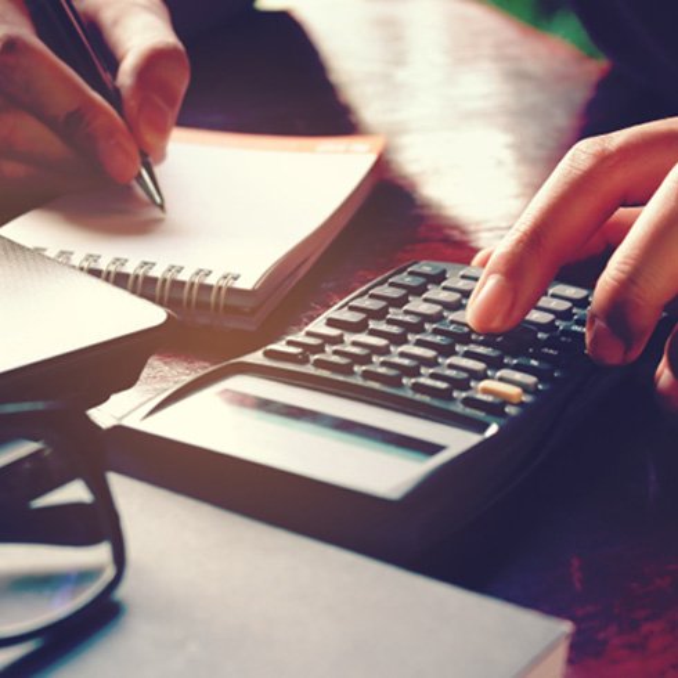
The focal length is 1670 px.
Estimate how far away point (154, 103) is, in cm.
62.0
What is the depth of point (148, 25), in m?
0.680
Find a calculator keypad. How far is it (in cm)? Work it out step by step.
Location: (440, 342)
Opposite edges: (269, 347), (581, 347)
Apparent size = 581 - 269 = 312 px
True size ~ 8.2 cm
Depth = focal length * true size / apparent size = 1670 * 8.2 / 312 = 43.9 cm
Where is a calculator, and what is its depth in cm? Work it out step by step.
Location: (377, 415)
Opposite edges: (119, 469), (621, 370)
Apparent size = sqrt((621 - 119)**2 + (469 - 370)**2) = 512 px
True size ~ 12.4 cm
Depth = focal length * true size / apparent size = 1670 * 12.4 / 512 = 40.4 cm
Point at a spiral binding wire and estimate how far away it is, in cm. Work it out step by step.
Location: (161, 282)
Opposite edges: (35, 248), (227, 295)
Apparent size = sqrt((227 - 35)**2 + (295 - 248)**2) = 198 px
True size ~ 5.9 cm
Depth = focal length * true size / apparent size = 1670 * 5.9 / 198 = 49.8 cm
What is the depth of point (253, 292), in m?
0.489
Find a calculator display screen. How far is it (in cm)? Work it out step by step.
Location: (312, 435)
Opposite edges: (151, 413), (475, 443)
Apparent size = sqrt((475 - 151)**2 + (443 - 413)**2) = 325 px
True size ~ 7.7 cm
Depth = focal length * true size / apparent size = 1670 * 7.7 / 325 = 39.6 cm
